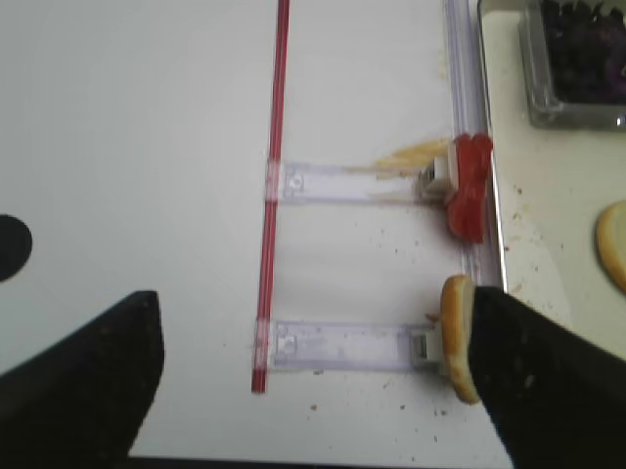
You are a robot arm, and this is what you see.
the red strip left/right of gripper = left
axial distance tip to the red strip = 9.2in
